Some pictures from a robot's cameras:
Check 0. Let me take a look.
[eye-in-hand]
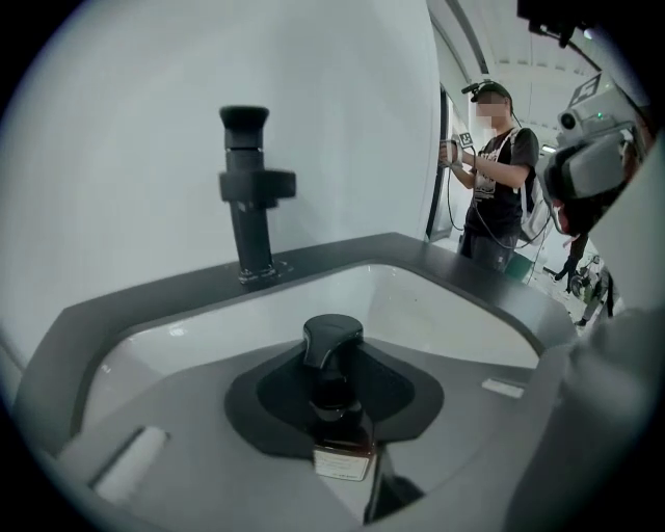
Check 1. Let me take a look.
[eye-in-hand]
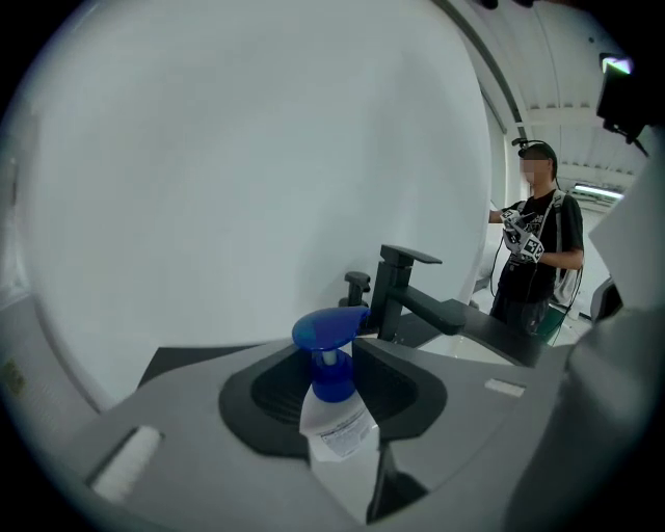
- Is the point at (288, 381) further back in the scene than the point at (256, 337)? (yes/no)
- no
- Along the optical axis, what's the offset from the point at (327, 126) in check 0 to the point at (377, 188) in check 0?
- Something like 13.5 centimeters.
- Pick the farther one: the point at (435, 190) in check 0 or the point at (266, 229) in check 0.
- The point at (435, 190) in check 0 is more distant.
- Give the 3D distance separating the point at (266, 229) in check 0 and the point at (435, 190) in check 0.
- Estimated: 153.0 centimeters.
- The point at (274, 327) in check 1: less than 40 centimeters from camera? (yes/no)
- yes
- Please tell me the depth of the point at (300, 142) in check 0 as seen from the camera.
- Somewhere near 23.2 centimeters.
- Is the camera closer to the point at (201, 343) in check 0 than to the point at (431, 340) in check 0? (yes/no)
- yes
